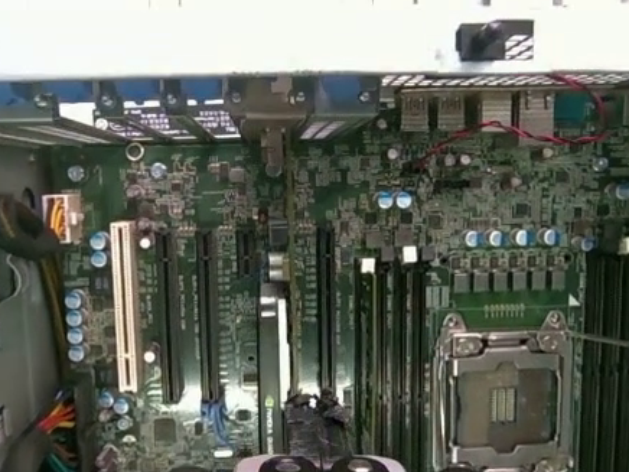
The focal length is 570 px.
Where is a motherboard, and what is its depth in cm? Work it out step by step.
Position in the image: (323, 299)
Edges: (67, 292), (586, 292)
Span in pixels = 586 - 67 = 519 px
True span ≈ 27.3 cm
Distance from the camera = focal length · true span / span in pixels = 570 · 27.3 / 519 = 30.0 cm
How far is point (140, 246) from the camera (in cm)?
29.0
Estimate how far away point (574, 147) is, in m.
0.295
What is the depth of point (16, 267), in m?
0.249
